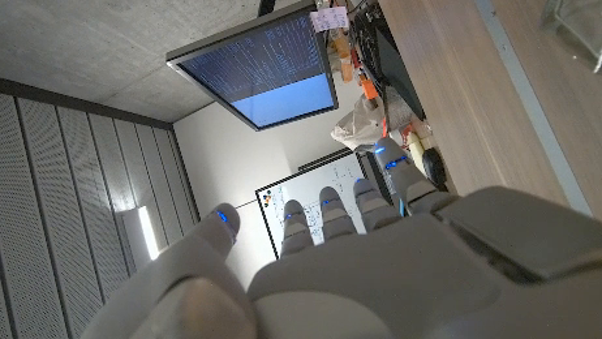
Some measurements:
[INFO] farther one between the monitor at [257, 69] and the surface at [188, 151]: surface at [188, 151]
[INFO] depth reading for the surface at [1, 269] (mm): 1034
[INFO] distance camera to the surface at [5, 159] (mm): 1178
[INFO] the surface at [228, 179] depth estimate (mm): 2519
